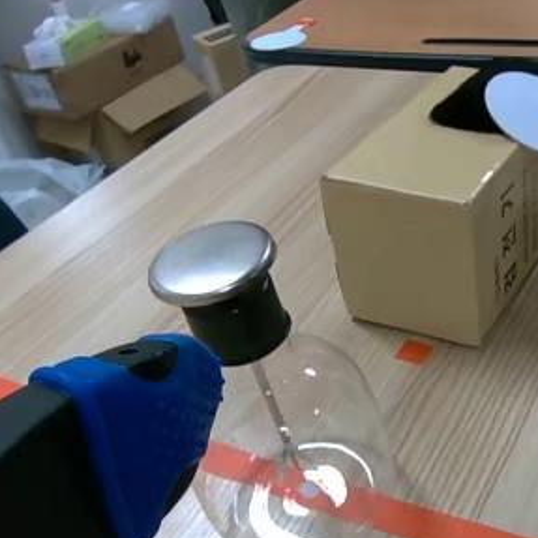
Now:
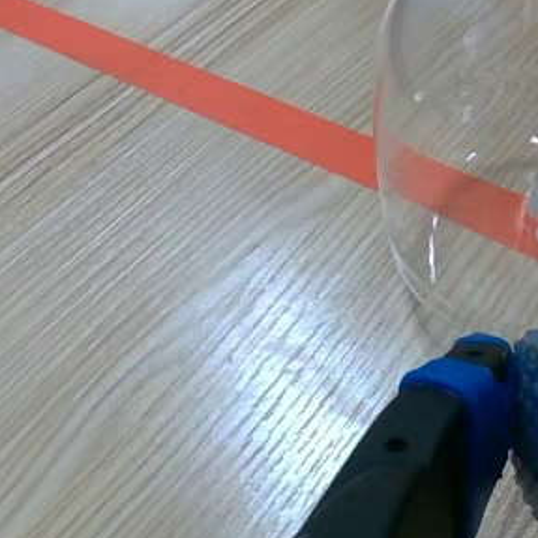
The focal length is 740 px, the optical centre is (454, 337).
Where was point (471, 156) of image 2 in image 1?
[264, 447]
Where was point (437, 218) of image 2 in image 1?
[241, 491]
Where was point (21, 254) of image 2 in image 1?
out of view
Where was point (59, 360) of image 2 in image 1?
out of view
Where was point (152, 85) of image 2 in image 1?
hidden
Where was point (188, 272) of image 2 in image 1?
out of view
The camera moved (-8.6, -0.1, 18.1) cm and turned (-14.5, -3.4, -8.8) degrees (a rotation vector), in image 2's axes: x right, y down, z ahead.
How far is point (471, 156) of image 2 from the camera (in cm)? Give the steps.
Match in image 1: (264, 447)
Lens distortion: small
Corrected for the turn = (264, 447) rotated by (14.5, 3.4, 8.8) degrees = (310, 232)
Shift in x = 310 - 471 = -161 px
Pixels from centre = 310 - 454 = -144 px
Depth = (focal length · move right - pixels from centre · move ahead) / shift = (740 · (-8.6) - (-144) · 18.1) / (-161) = (-6364 - (-2606.4)) / (-161) = -3757.6 / (-161) = 23.3 cm
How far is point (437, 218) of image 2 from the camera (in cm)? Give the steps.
Match in image 1: (241, 491)
Lens distortion: small
Corrected for the turn = (241, 491) rotated by (14.5, 3.4, 8.8) degrees = (284, 271)
Shift in x = 284 - 437 = -153 px
Pixels from centre = 284 - 454 = -170 px
Depth = (focal length · move right - pixels from centre · move ahead) / shift = (740 · (-8.6) - (-170) · 18.1) / (-153) = (-6364 - (-3077)) / (-153) = -3287 / (-153) = 21.5 cm
